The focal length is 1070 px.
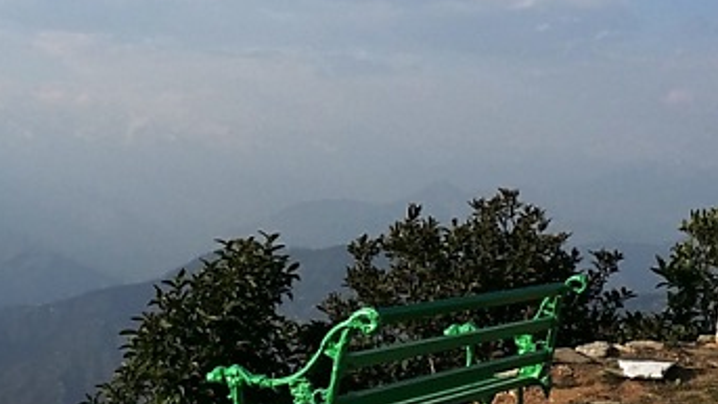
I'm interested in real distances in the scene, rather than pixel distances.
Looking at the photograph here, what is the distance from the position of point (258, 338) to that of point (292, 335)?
175 cm

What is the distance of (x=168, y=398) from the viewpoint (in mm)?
12775

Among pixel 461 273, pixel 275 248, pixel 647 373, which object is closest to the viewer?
pixel 647 373

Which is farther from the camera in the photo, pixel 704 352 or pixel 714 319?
pixel 714 319

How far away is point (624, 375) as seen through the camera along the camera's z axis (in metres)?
12.5

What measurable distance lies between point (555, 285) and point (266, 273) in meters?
6.02

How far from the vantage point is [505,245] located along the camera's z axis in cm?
2089

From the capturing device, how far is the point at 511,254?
2078 cm

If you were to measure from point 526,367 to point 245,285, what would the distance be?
5910mm

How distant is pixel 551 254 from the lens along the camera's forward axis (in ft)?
68.7

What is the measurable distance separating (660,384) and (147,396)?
6.37 metres

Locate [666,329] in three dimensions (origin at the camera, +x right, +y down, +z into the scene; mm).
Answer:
(5711, 2358, 20212)

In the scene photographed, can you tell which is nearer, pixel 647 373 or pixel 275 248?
pixel 647 373

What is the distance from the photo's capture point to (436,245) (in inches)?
821

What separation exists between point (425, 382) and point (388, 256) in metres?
13.0

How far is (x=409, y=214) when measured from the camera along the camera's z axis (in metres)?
21.2

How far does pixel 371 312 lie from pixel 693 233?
16.4 metres

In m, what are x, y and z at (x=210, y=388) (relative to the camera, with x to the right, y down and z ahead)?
(-1.75, 2.18, 12.88)

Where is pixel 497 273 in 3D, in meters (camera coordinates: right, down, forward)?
(2.63, 1.35, 20.63)

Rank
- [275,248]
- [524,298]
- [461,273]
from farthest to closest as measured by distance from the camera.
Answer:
[461,273]
[275,248]
[524,298]

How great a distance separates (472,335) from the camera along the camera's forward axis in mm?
8125

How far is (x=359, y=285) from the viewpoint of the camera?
21.1 meters
